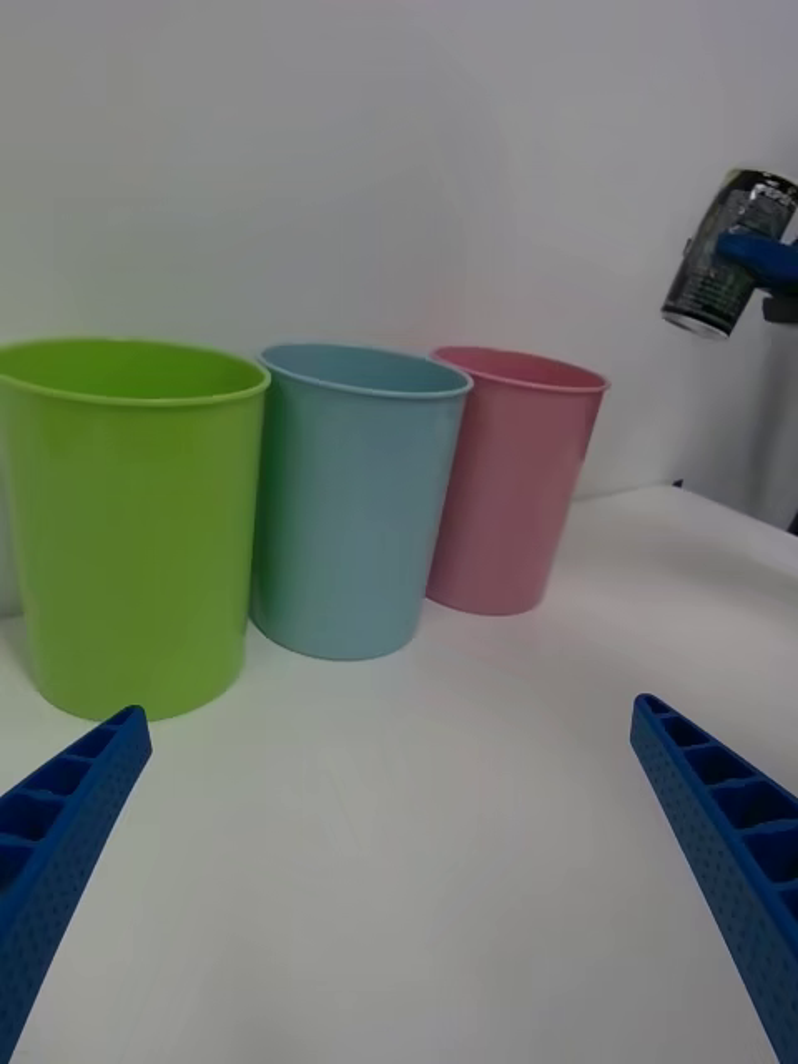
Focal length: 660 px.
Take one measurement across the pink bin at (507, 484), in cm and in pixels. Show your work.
Physical size ≈ 26.0 cm
Edge pixels: (512, 613), (520, 352)
Apparent size = √((520 − 512)² + (613 − 352)²) = 261 px
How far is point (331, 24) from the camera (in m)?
0.482
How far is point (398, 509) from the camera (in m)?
0.475
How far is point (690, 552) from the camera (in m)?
0.816
